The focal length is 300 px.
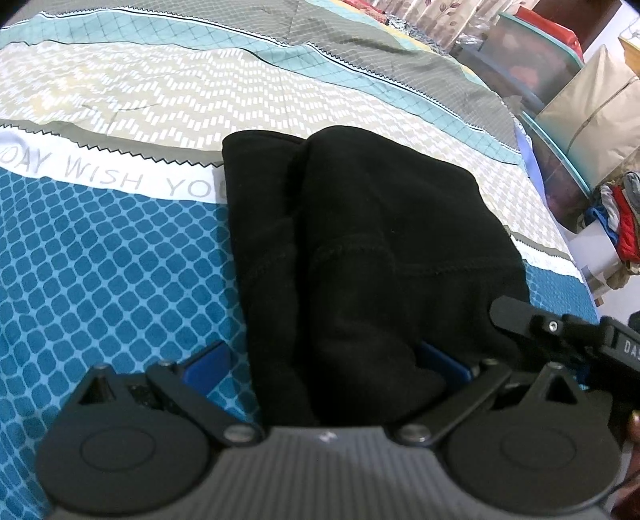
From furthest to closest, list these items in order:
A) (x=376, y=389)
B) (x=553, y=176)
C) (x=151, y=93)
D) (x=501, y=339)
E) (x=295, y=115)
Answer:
(x=553, y=176) → (x=295, y=115) → (x=151, y=93) → (x=501, y=339) → (x=376, y=389)

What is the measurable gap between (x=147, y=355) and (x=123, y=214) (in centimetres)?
8.6

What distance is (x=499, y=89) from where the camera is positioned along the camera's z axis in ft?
2.727

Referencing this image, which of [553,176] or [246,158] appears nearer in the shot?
[246,158]

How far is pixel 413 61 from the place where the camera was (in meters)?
0.511

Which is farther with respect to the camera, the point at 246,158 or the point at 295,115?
the point at 295,115

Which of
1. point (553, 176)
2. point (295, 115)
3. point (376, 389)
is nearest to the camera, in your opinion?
point (376, 389)

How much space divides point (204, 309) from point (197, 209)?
6.9cm

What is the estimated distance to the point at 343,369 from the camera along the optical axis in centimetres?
11.5

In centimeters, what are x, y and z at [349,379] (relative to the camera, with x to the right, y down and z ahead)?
(0.8, 4.1, 11.2)

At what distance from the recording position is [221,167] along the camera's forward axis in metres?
0.201

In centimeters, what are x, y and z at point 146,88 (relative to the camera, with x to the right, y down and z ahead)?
(-17.8, -18.3, 20.8)

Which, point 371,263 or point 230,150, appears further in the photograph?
point 230,150

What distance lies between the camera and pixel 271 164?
0.178m

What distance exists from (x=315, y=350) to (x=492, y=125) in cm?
77.0

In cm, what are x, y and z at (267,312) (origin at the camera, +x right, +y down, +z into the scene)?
(-2.8, 1.7, 13.6)

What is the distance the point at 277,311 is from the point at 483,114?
0.758m

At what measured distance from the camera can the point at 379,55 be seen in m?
0.473

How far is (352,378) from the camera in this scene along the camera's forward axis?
0.112 meters

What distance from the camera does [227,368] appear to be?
0.412 feet

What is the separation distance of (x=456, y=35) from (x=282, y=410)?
1.540 m

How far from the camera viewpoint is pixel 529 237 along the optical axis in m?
0.398

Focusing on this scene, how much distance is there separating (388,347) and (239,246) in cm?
9.1
